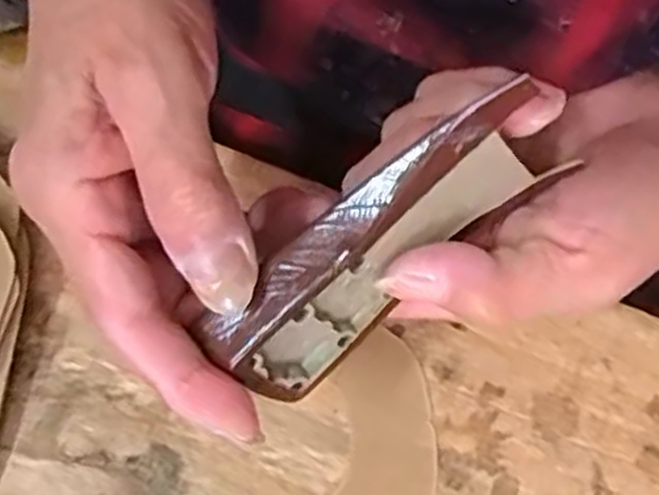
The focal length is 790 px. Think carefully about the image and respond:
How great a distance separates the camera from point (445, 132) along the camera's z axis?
19.9 cm

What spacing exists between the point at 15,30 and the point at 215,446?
102.8 cm

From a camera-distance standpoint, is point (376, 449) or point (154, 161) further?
point (376, 449)

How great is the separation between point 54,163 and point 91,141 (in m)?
0.010

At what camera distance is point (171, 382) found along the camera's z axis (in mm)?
204

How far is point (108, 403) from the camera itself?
28.8 cm

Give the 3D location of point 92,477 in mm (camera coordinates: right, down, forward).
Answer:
(-83, 80, 279)

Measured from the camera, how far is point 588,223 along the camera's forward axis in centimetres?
20.9

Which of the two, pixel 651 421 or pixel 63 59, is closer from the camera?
pixel 63 59

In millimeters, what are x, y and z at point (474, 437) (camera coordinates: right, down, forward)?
(52, 68, 284)

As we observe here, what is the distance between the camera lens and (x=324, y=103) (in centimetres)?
34.2

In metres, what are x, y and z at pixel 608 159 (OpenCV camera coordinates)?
(0.077, -0.024, 0.219)

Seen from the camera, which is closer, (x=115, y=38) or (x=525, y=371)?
(x=115, y=38)

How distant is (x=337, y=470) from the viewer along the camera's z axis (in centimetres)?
28.0

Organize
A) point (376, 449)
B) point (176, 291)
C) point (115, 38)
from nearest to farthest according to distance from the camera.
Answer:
point (115, 38) → point (176, 291) → point (376, 449)

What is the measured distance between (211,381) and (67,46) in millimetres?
92

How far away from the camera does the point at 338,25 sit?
26.4 cm

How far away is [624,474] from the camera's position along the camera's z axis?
27.8 cm

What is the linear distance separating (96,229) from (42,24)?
0.055 meters

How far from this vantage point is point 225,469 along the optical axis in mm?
279

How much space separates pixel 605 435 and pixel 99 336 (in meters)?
0.188

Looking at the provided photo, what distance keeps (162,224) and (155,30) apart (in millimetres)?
47

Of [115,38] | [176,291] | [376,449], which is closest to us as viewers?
[115,38]
